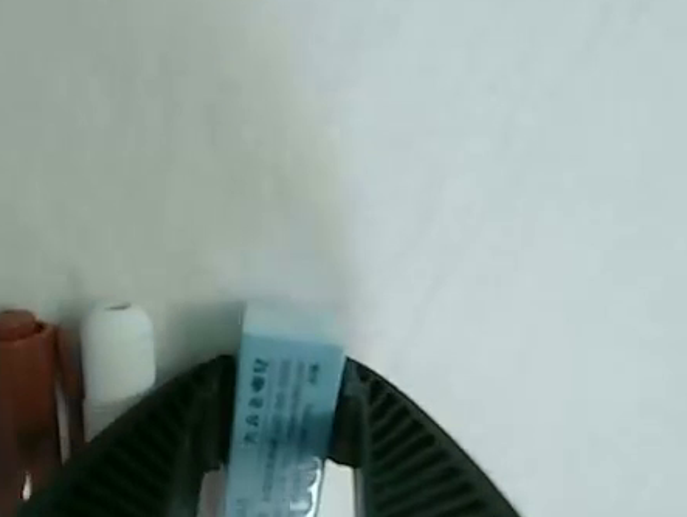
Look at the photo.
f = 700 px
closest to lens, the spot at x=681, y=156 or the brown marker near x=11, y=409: the brown marker near x=11, y=409
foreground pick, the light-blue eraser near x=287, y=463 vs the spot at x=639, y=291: the light-blue eraser near x=287, y=463
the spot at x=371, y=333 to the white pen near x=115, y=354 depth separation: 2.2 centimeters
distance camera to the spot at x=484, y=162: 14.6 centimeters
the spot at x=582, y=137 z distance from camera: 15.1 centimeters
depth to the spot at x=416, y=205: 14.4 centimeters
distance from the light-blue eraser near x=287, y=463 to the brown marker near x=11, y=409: 5.2 centimeters
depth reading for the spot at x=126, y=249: 13.1 centimeters
